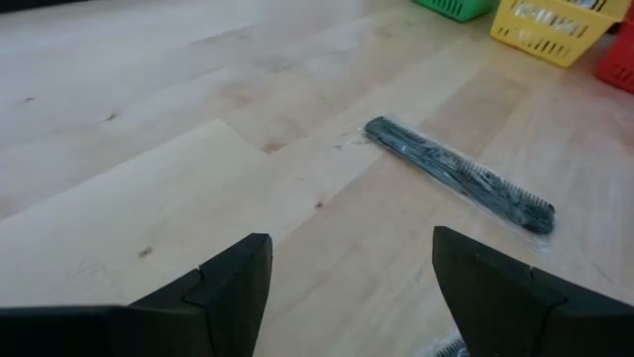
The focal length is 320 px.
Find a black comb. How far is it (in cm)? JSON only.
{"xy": [458, 173], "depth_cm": 20.0}
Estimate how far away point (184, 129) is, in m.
0.20
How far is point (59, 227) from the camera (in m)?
0.14
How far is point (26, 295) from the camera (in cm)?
12.2
